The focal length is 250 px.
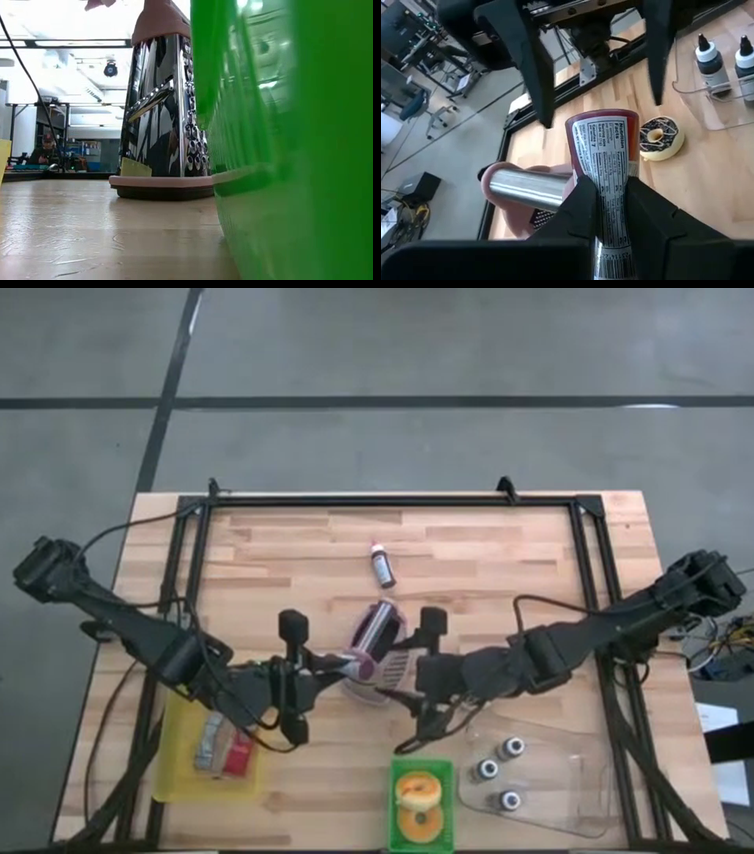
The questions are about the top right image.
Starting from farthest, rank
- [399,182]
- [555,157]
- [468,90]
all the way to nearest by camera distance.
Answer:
[468,90] > [399,182] > [555,157]

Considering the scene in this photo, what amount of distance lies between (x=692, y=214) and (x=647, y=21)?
296 millimetres

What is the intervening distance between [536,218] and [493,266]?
0.695ft

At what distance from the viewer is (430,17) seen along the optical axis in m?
3.965

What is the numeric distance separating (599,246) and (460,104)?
4.927 meters

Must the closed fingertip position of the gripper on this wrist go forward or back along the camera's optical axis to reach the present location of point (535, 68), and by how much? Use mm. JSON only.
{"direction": "forward", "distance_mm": 35}

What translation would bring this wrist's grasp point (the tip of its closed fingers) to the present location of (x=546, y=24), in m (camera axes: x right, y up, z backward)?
(-0.033, 0.097, -0.062)

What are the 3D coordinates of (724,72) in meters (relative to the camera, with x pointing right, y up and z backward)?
(0.241, 0.105, -0.366)

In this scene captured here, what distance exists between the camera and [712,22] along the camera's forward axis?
1.697 ft

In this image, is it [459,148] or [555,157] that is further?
[459,148]

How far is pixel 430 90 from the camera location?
14.531ft

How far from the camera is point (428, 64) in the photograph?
4.523 metres

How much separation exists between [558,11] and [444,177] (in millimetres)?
3478

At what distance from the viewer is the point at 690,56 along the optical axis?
1.648ft

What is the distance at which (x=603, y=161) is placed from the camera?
9.8 cm

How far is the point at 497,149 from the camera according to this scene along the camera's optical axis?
2.803 m

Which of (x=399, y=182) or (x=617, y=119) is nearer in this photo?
(x=617, y=119)

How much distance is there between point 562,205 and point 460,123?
4300 mm

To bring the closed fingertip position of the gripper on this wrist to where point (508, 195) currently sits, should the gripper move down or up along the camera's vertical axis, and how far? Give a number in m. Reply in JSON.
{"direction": "down", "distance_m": 0.023}

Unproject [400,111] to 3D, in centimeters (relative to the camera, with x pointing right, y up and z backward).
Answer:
(-268.0, 45.7, -428.7)

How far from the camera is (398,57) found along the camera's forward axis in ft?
12.825

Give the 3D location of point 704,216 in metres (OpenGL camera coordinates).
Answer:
(0.185, -0.103, -0.322)

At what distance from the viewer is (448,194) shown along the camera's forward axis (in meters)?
2.924

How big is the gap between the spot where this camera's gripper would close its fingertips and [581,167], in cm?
1.7

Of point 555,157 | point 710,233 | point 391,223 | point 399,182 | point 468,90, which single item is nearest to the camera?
point 710,233

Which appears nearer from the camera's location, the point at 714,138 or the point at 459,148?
the point at 714,138

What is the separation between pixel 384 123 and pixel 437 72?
1.656 meters
